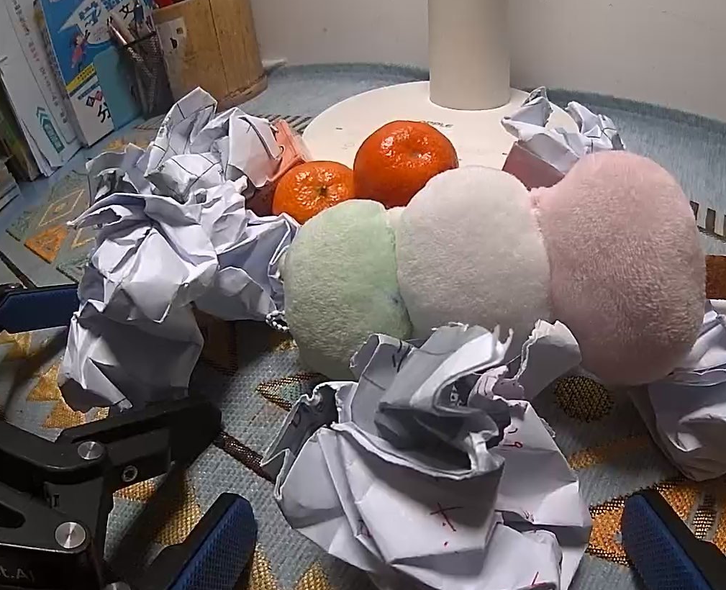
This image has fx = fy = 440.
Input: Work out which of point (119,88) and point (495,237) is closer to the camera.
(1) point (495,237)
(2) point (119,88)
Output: (1) point (495,237)
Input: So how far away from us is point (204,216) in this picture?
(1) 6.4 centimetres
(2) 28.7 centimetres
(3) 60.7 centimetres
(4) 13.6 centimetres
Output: (4) 13.6 centimetres
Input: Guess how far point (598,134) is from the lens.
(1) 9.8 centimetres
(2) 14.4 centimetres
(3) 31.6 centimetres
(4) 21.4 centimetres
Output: (2) 14.4 centimetres
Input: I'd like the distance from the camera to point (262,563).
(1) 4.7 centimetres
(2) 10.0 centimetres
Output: (2) 10.0 centimetres
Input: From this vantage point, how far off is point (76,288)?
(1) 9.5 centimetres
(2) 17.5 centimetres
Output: (2) 17.5 centimetres
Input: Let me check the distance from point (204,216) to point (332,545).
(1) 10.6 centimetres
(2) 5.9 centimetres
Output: (1) 10.6 centimetres
